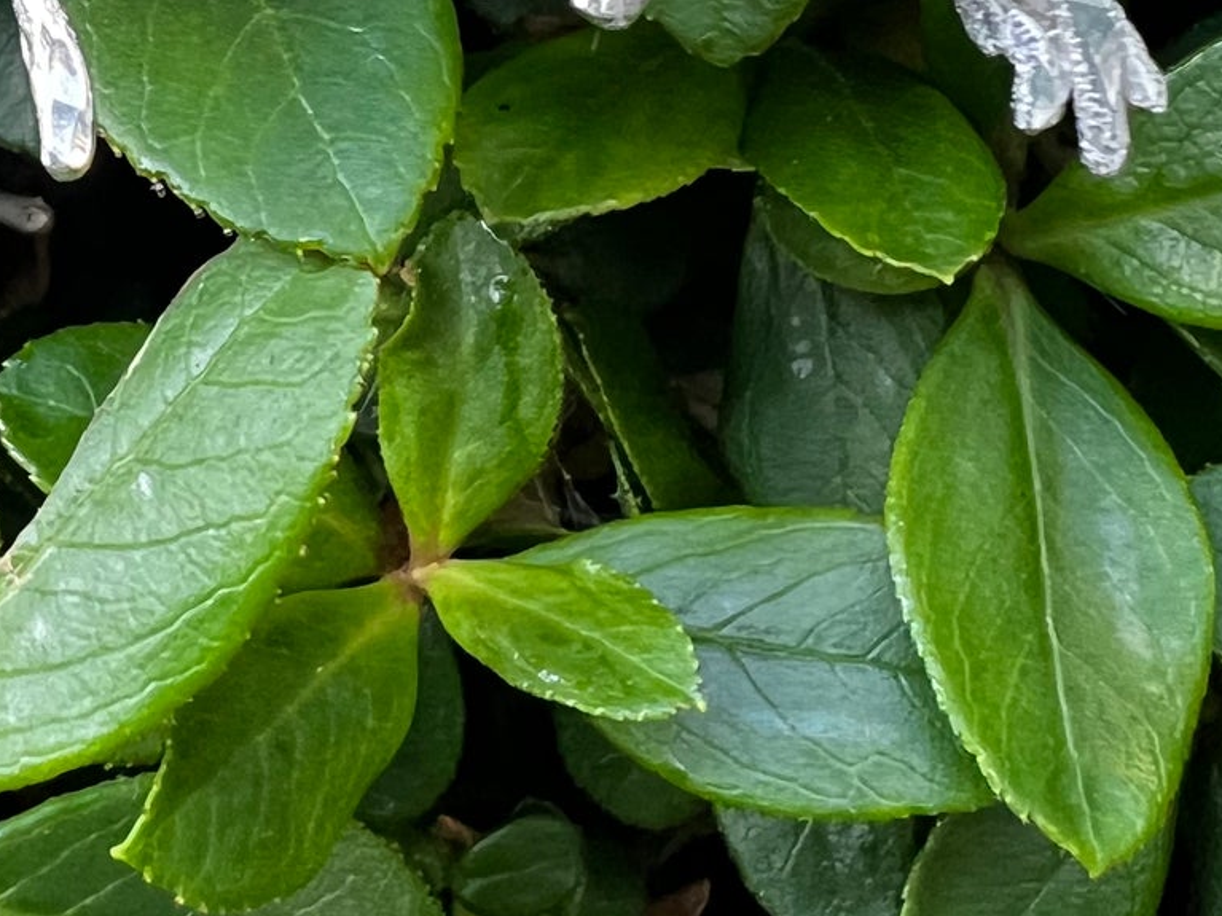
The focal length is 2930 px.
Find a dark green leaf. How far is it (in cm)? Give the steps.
Pixel: (1053, 572)
Endpoints: (980, 277), (1116, 861)
Size in pixels = √((1116 - 980)² + (861 - 277)²) = 600 px
Physical size ≈ 3.1 cm
Distance from the camera = focal length · physical size / size in pixels = 2930 · 3.1 / 600 = 15.1 cm
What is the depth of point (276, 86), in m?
0.146
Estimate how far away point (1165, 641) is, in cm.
15.3
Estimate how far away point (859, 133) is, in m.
0.157
